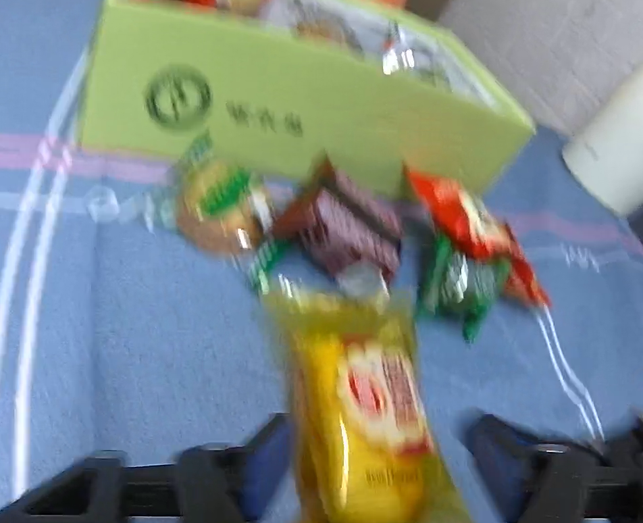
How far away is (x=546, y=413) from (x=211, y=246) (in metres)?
0.212

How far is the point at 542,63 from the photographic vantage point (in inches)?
32.73

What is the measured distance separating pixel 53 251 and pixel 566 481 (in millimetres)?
217

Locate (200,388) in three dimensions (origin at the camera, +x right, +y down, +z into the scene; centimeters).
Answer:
(-5.0, 5.0, 19.6)

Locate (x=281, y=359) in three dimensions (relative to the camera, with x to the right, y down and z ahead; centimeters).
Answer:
(-1.8, 4.3, 22.4)

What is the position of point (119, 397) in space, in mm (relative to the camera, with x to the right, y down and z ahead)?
(-79, 50, 178)

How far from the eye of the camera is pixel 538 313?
13.19 inches

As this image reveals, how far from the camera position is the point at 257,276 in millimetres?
243

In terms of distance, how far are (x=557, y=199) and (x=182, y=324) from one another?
0.439m

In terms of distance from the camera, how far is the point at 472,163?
332mm

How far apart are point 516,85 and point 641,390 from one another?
725 mm

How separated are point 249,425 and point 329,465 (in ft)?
0.223

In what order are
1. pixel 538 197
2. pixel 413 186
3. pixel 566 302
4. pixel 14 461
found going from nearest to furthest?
pixel 14 461
pixel 413 186
pixel 566 302
pixel 538 197

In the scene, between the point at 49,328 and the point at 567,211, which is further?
the point at 567,211

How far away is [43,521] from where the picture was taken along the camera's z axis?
6.7 cm

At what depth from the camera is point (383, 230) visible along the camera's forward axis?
0.260 m

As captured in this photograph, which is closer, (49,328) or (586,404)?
(49,328)

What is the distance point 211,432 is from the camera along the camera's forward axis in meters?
0.185

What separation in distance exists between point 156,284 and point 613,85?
0.777 m

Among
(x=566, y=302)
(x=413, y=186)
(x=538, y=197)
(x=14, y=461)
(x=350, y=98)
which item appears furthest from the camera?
(x=538, y=197)

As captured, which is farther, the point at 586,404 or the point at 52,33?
the point at 52,33

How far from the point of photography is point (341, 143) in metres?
0.299

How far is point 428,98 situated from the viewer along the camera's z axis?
11.14 inches
